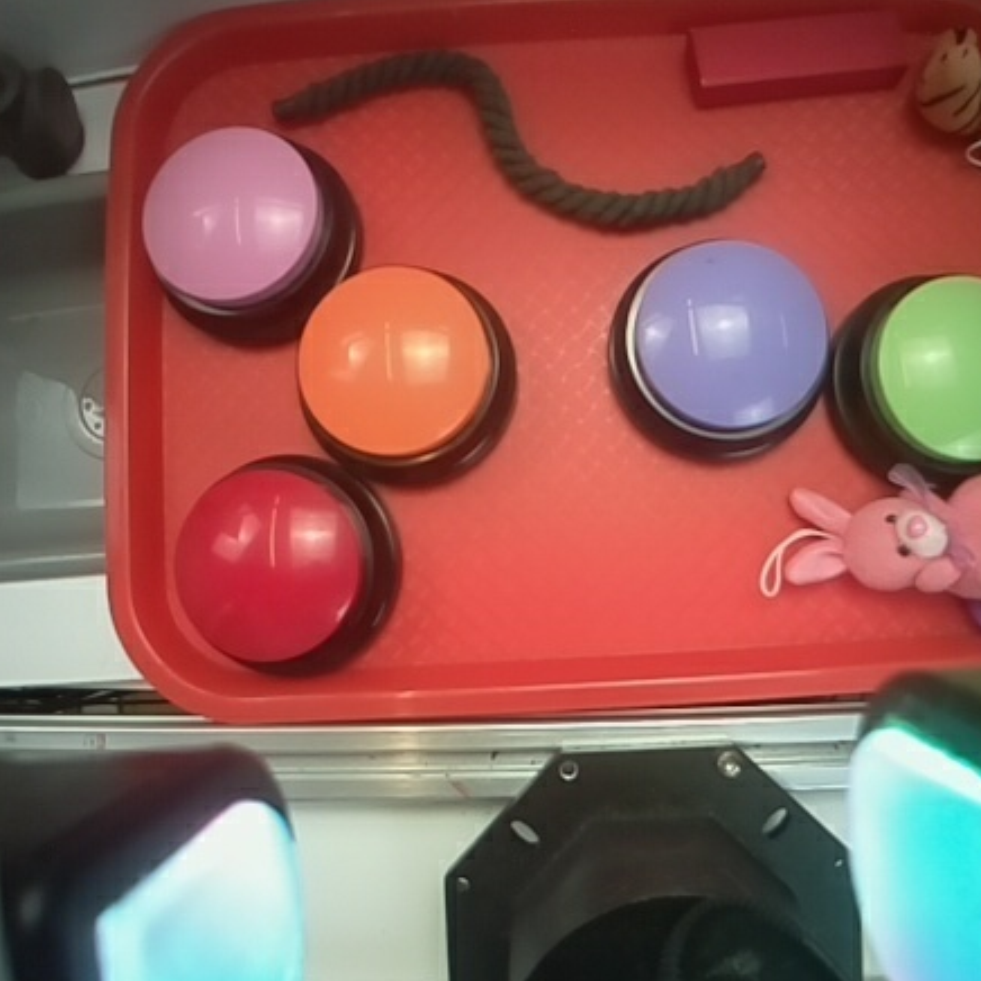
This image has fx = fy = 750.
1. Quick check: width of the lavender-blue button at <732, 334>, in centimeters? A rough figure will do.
It measures about 7 cm.
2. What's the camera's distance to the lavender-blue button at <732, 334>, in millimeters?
Around 272 mm.
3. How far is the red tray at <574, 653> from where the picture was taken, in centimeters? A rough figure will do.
I'd say 29 cm.
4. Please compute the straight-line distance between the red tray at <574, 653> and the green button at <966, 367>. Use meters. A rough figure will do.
The distance is about 0.18 m.
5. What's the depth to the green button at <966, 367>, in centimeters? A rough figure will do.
It's about 27 cm away.
